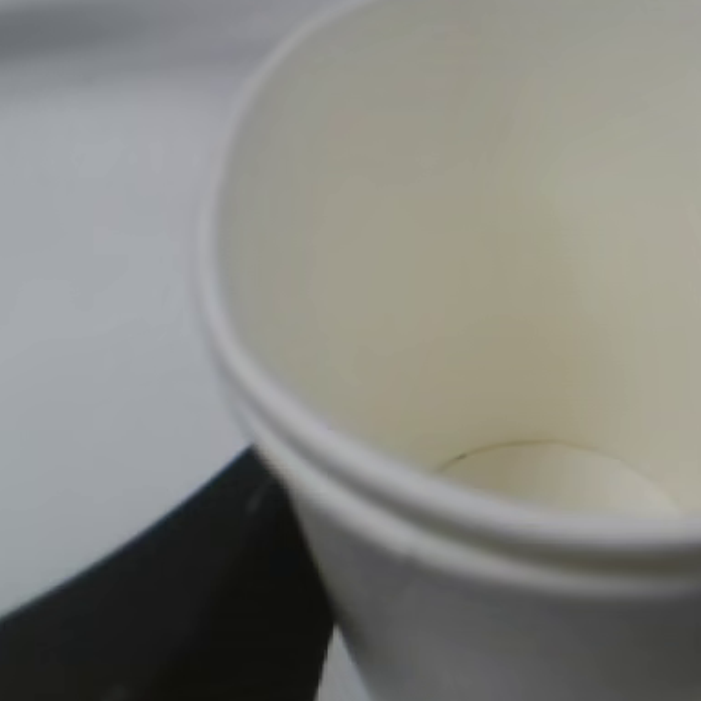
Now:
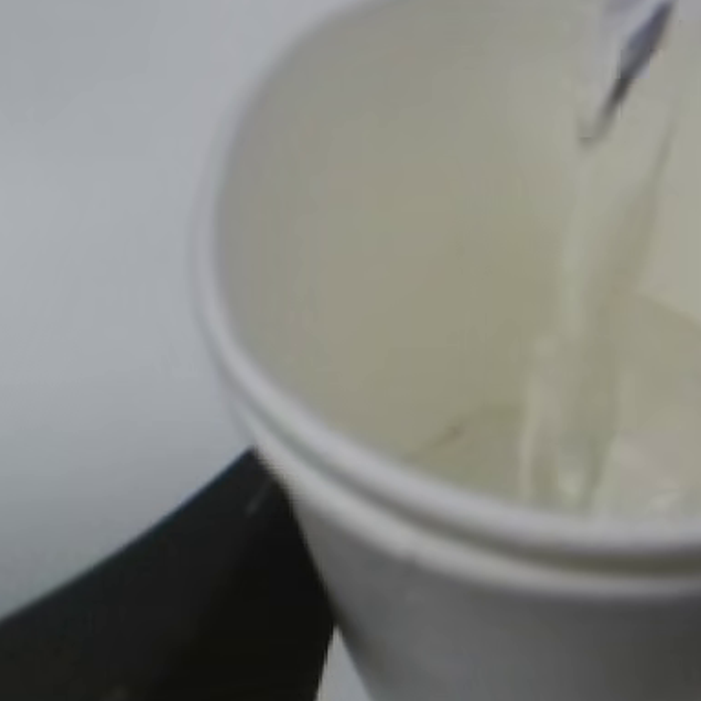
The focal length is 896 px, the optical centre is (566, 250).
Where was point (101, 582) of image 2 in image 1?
on the gripper
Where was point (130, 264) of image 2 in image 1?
out of view
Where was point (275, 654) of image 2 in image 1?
on the gripper
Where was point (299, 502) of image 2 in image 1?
on the gripper
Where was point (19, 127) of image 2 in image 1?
out of view
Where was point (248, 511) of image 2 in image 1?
on the gripper
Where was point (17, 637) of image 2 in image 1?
on the gripper
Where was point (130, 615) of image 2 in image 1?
on the gripper
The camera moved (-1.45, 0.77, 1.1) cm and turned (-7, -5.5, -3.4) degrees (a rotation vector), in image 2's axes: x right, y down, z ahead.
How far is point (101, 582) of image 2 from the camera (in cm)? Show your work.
Same point in image 1: it moves with the camera, so can't triangulate
Estimated depth ≈ 7.3 cm
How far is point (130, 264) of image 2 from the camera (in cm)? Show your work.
Same point in image 1: out of view, so can't triangulate
Estimated depth ≈ 23.4 cm
